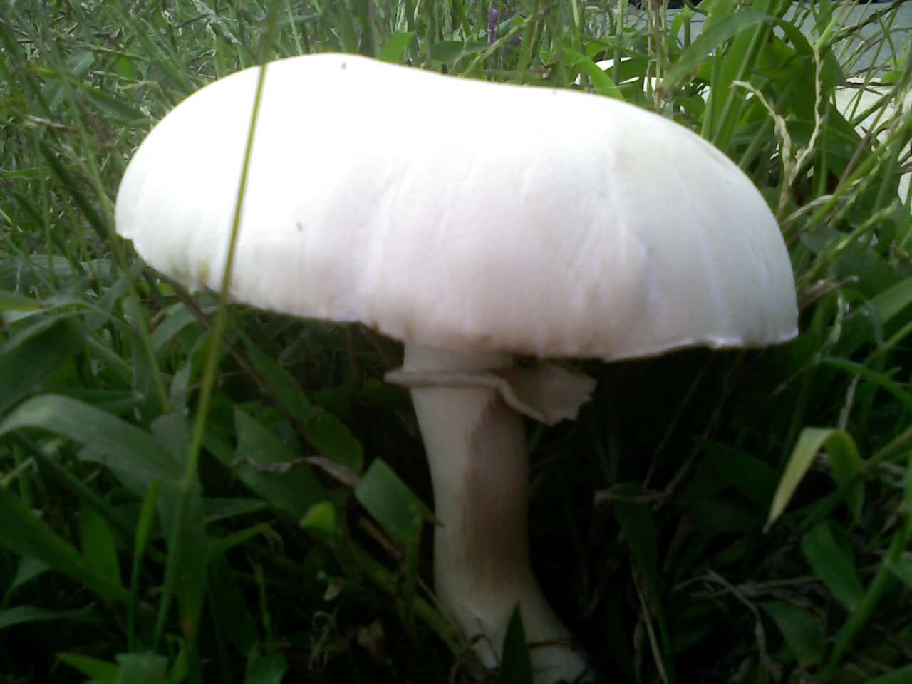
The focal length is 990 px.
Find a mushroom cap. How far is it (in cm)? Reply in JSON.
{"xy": [459, 214], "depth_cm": 17.0}
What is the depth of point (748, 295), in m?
0.183
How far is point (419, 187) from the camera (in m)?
0.173
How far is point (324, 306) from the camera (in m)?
0.173
